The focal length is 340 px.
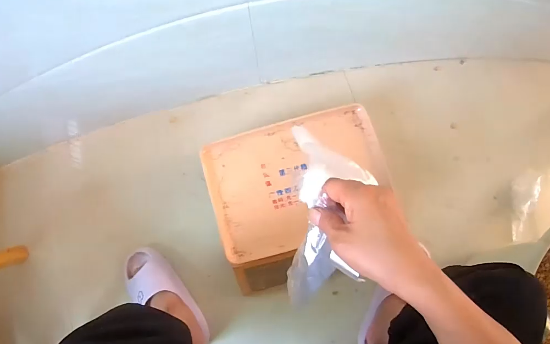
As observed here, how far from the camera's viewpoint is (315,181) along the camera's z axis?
0.351 meters

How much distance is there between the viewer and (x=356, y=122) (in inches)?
25.45

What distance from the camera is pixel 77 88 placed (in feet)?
1.930

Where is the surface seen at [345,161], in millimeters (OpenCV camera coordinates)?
(84, -14, 401)

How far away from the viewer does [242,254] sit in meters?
0.589

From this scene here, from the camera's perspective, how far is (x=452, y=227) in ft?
2.301

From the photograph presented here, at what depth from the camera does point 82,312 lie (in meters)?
0.673

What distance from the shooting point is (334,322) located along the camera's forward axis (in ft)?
2.266

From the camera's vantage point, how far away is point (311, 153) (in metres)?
0.377

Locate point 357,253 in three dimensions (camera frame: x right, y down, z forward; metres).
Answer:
(0.071, 0.065, 0.275)

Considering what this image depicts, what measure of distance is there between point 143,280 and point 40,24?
1.869 ft

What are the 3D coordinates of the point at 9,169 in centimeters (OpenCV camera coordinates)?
(-74.8, -3.7, 76.0)

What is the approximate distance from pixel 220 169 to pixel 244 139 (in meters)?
0.073

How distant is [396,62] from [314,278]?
65.7cm

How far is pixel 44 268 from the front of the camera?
2.318ft
